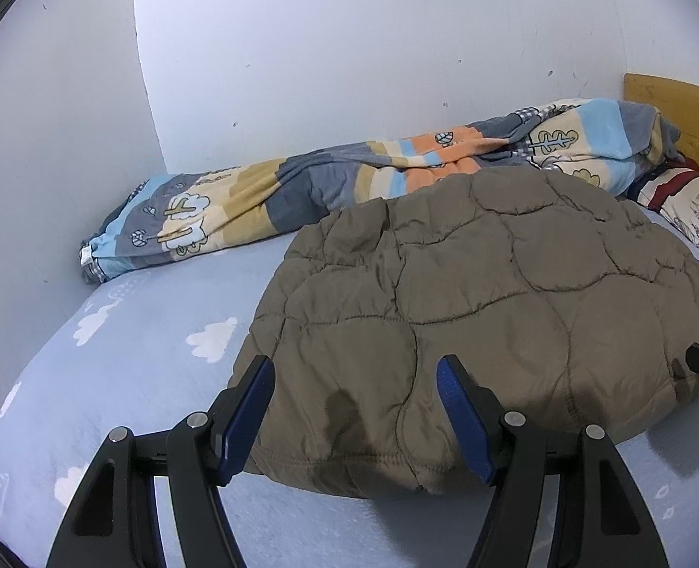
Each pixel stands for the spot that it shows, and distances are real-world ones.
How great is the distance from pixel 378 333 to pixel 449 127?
913mm

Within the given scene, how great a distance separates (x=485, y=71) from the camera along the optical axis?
2.334 ft

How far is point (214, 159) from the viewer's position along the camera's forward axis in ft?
3.150

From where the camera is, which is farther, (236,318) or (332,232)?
(236,318)

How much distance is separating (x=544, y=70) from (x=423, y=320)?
110.2 centimetres

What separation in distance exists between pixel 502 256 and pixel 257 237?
0.486m

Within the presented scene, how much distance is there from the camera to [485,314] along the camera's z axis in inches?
6.73

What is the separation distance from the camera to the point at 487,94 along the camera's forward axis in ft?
2.482

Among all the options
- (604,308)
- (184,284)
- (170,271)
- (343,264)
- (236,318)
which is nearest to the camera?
(604,308)

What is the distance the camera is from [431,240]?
9.96 inches

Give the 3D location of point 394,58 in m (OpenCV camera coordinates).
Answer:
(0.139, -0.714, 0.730)

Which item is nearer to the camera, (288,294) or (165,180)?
(288,294)

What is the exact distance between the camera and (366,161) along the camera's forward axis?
0.539m

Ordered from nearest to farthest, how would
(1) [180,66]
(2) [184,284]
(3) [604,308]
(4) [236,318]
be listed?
(3) [604,308], (4) [236,318], (2) [184,284], (1) [180,66]

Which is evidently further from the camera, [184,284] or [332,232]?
[184,284]

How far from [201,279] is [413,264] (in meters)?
0.419

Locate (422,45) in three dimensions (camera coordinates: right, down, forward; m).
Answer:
(0.226, -0.760, 0.692)

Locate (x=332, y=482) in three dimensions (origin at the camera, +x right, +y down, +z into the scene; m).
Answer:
(-0.010, 0.108, 0.135)

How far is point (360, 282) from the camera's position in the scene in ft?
0.755

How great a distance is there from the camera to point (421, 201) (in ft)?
0.937

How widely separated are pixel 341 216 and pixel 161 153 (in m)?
1.079

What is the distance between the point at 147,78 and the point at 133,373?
1.156m

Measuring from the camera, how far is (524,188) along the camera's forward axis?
0.789 ft
